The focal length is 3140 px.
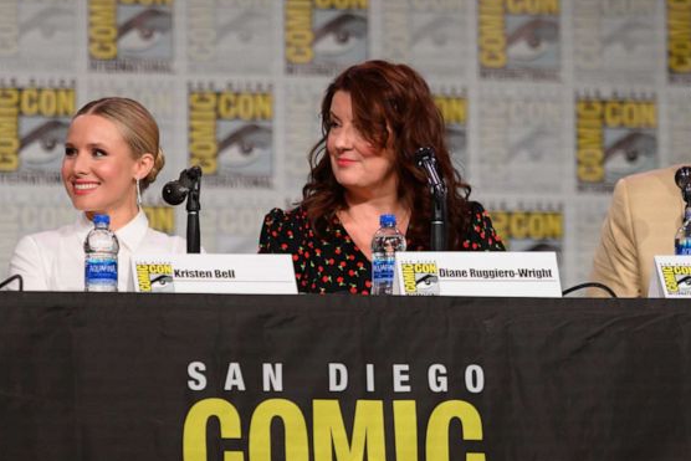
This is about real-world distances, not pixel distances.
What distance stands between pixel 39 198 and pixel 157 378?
4.84 metres

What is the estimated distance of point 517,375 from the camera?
5.24 meters

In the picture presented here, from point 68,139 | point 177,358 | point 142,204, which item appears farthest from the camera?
point 142,204

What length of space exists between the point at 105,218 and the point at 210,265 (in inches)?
31.4

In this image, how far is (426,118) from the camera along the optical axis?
7.44 metres

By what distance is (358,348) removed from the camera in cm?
518

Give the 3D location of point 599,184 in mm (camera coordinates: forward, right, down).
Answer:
(10394, 839, -152)

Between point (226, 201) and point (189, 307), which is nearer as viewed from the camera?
point (189, 307)

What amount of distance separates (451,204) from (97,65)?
2915 millimetres

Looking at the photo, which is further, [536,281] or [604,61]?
[604,61]

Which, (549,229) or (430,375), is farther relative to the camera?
(549,229)

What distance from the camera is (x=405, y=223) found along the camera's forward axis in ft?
24.3

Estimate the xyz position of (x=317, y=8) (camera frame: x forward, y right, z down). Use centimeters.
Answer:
(1021, -9, -72)

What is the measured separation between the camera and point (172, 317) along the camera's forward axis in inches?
202

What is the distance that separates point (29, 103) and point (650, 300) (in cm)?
477

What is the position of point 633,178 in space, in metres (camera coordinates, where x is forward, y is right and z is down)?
(7.43, 0.68, -0.12)

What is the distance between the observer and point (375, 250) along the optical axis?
6.98 metres

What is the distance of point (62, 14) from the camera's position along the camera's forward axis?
9.95 meters

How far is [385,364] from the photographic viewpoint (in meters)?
5.19

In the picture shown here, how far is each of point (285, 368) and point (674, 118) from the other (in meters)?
5.52

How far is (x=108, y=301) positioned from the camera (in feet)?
16.8

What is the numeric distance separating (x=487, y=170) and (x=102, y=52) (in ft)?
4.40

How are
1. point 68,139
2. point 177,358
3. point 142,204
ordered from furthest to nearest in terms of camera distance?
1. point 142,204
2. point 68,139
3. point 177,358
